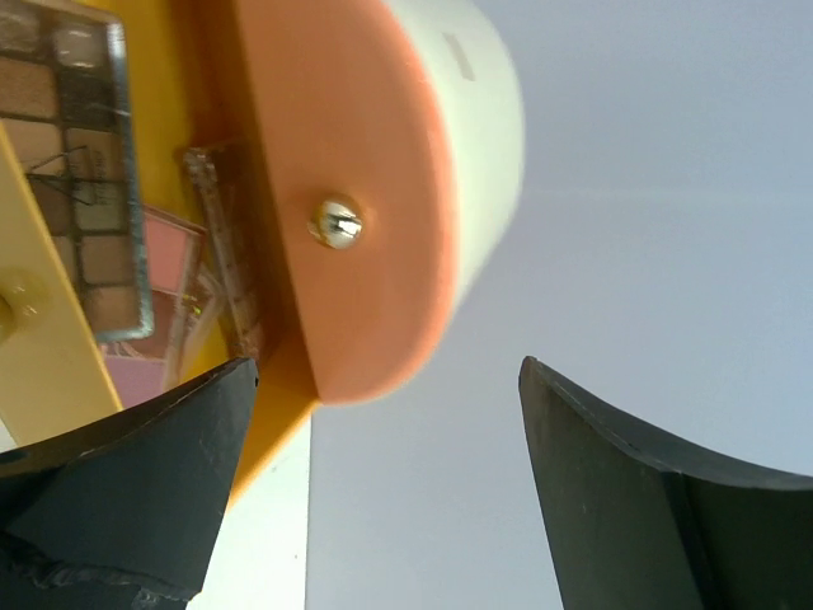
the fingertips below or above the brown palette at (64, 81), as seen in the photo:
below
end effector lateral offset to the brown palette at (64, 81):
12.5 cm to the left
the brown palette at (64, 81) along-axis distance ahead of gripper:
10.4 cm
